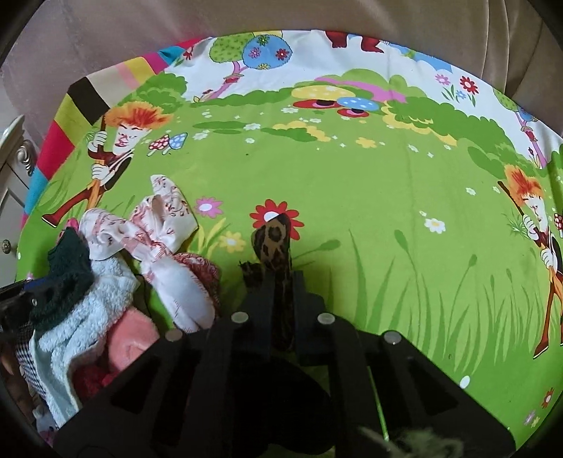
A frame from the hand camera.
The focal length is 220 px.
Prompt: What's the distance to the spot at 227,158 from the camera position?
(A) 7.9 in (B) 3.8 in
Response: (A)

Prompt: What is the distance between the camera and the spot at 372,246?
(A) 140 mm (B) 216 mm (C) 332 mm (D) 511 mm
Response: (A)

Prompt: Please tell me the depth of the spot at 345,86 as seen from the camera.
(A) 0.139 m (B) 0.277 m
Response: (B)

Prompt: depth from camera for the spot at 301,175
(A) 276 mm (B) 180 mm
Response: (B)

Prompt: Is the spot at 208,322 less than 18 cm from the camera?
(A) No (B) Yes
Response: (B)

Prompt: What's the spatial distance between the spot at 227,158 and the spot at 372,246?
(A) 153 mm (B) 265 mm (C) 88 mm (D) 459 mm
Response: (A)

